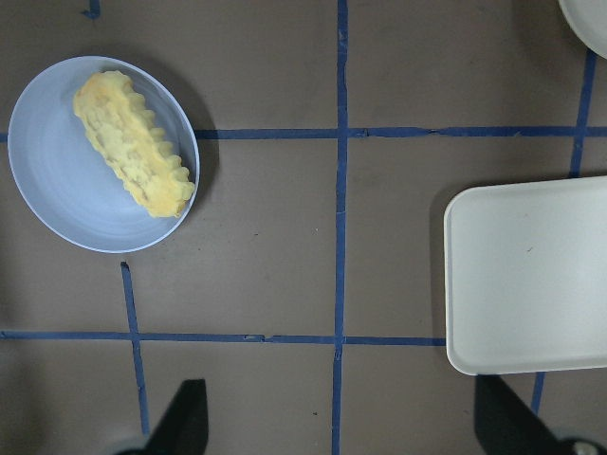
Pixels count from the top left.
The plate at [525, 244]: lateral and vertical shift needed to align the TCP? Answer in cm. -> 22.2 cm right, 0.6 cm up
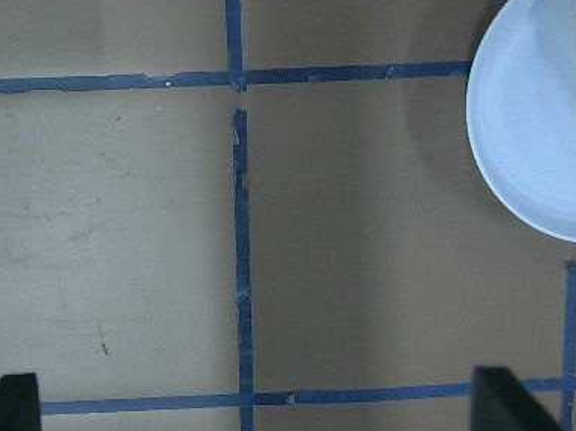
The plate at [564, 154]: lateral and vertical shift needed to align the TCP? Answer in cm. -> 24.5 cm right, 0.5 cm up
